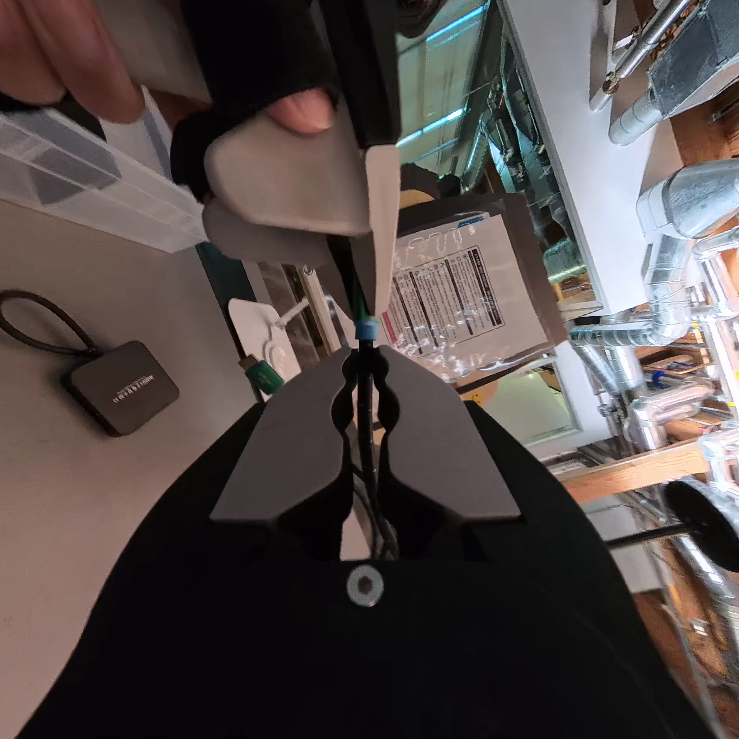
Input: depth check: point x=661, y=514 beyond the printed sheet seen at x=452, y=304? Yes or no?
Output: yes
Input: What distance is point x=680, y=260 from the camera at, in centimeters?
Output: 213.5 cm
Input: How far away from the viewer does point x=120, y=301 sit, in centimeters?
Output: 29.0 cm
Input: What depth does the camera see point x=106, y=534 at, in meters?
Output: 0.216 m
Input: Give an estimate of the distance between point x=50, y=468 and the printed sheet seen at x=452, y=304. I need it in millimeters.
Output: 450 mm
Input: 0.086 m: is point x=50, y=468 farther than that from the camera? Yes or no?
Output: yes
